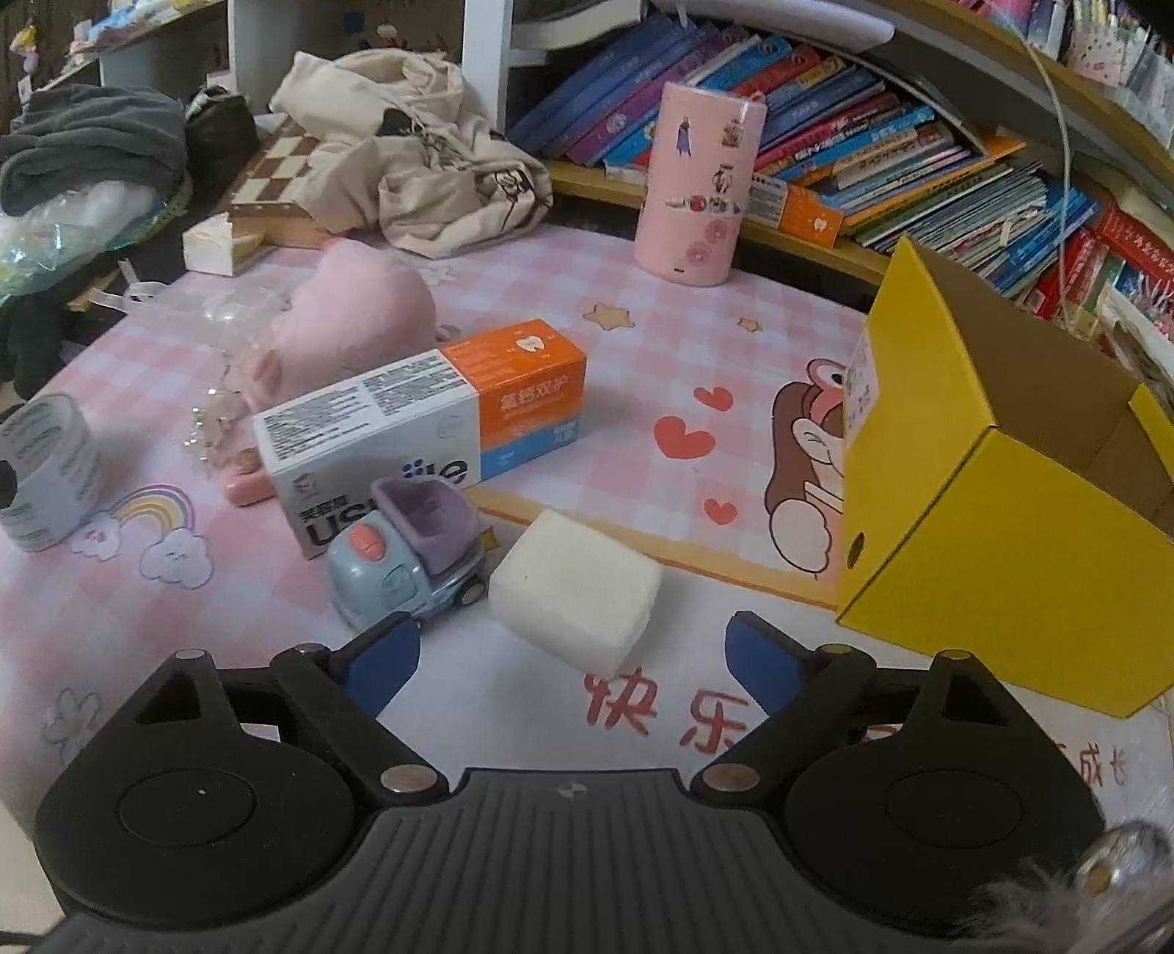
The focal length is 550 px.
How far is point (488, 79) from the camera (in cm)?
39.8
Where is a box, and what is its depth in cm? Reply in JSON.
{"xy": [462, 412], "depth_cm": 21.9}
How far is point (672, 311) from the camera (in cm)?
38.8
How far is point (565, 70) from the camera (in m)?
0.454
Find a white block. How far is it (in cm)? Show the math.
Location: (572, 591)
Opposite edges: (506, 557), (643, 629)
Size in pixels = sqrt((643 - 506)**2 + (629 - 557)**2) = 155 px
Actual size ~ 5.5 cm
Depth = focal length * actual size / size in pixels = 550 * 5.5 / 155 = 19.5 cm
